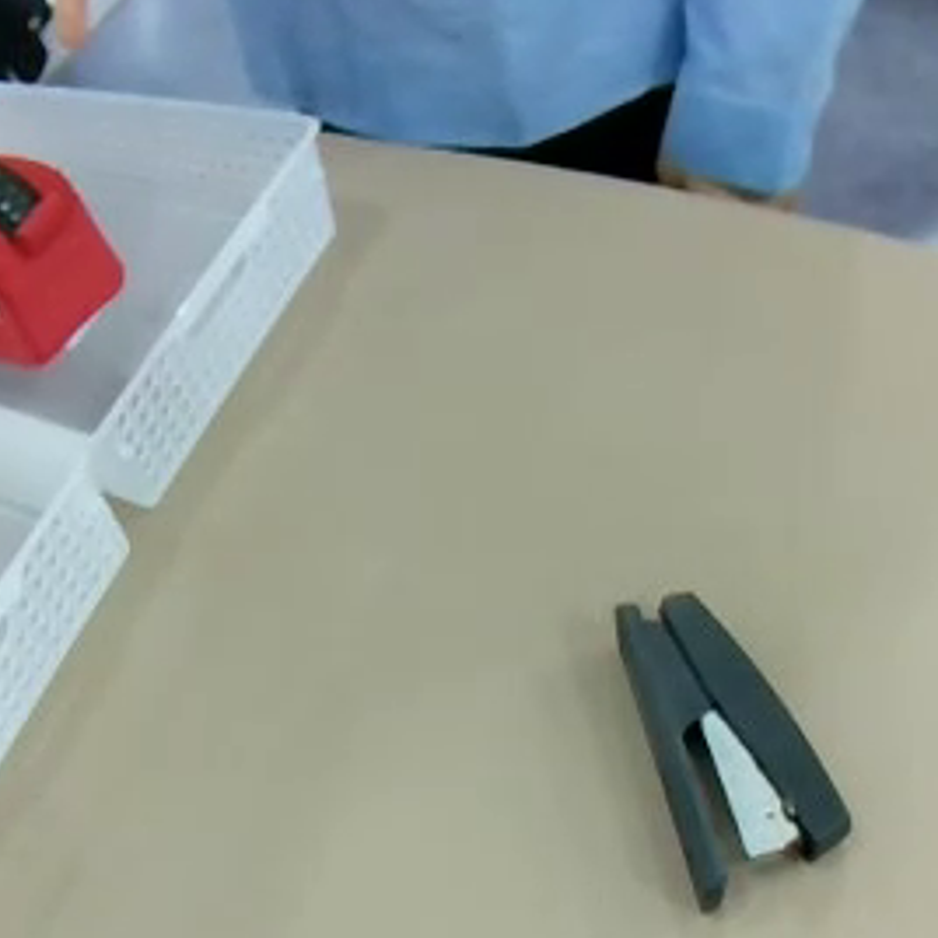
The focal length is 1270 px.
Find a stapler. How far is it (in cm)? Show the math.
Location: (708, 712)
Edges: (657, 760), (791, 718)
Size in pixels = √((791 − 657)² + (760 − 718)²) = 140 px
Physical size ≈ 5.3 cm
Distance from the camera = focal length × physical size ÷ size in pixels = 1270 × 5.3 ÷ 140 = 48.1 cm
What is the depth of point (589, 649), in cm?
51.7
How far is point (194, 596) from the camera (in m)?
0.583
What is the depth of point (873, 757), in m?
0.463
